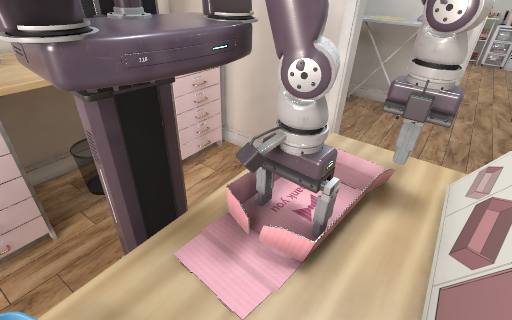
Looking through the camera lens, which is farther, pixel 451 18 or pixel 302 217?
pixel 302 217

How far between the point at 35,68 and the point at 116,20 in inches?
7.25

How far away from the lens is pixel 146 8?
67.8cm

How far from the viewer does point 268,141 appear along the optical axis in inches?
13.65

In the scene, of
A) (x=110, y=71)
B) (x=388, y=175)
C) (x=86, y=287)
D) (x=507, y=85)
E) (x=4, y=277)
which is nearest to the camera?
(x=86, y=287)

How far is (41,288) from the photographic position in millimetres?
1209

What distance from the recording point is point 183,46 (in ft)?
1.66

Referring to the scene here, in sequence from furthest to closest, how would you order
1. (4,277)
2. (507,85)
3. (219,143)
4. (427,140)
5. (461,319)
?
1. (507,85)
2. (427,140)
3. (219,143)
4. (4,277)
5. (461,319)

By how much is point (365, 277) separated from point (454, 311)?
99 millimetres

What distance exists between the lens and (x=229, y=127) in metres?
2.29

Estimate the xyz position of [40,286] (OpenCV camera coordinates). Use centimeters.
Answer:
(-92.5, 54.3, 121.7)

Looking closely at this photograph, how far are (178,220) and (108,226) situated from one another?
4.247ft

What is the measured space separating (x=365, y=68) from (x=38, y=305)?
342.4 centimetres

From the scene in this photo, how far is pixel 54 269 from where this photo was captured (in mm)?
1289

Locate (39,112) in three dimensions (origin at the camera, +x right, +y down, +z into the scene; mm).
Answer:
(-1287, -282, 1686)

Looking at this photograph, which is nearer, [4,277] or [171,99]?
[171,99]

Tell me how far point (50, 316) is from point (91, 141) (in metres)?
0.53

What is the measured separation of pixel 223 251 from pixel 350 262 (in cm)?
17.5

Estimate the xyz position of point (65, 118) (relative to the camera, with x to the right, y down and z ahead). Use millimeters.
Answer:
(-1219, -265, 1813)

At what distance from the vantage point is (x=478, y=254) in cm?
33.1

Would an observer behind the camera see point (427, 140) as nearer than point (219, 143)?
No

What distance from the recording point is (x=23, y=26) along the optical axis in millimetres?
378

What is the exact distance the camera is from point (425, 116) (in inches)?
15.71
